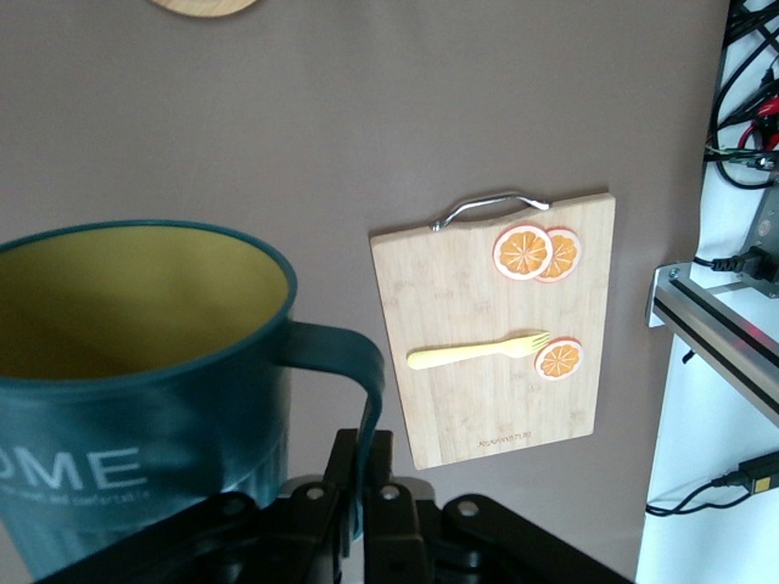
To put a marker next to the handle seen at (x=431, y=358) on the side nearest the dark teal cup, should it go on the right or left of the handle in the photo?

left

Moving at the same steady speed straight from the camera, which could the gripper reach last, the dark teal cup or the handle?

the handle

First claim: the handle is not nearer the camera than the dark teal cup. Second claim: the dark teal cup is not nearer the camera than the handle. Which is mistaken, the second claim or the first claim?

the second claim

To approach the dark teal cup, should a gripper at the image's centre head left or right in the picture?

left

